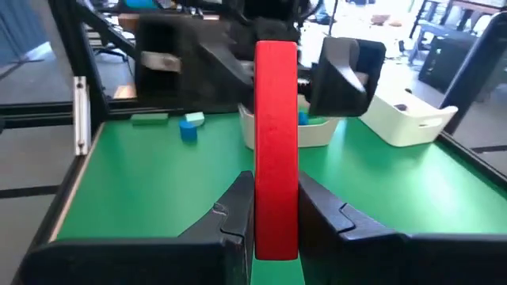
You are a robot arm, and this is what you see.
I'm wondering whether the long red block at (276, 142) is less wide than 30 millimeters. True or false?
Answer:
true
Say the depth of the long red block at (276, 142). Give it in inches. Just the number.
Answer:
3.6
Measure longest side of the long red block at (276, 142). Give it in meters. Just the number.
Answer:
0.078
